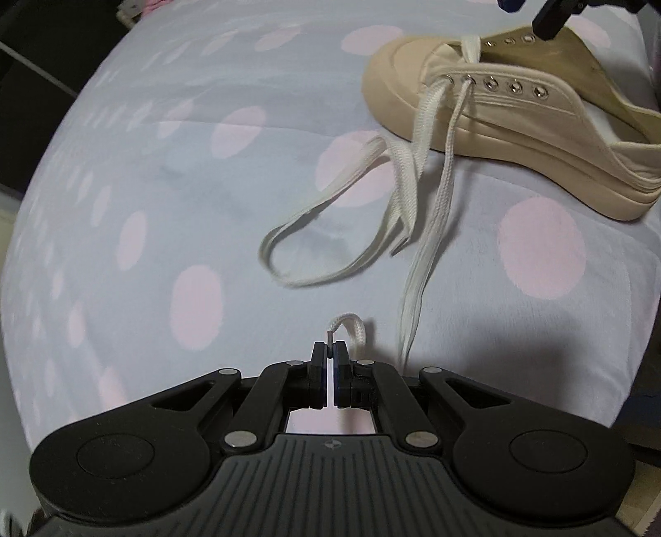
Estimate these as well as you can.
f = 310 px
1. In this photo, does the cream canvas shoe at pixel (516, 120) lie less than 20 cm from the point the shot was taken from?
yes
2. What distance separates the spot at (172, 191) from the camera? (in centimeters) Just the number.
30.3
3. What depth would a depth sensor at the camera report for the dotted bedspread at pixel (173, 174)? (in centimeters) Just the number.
31.1
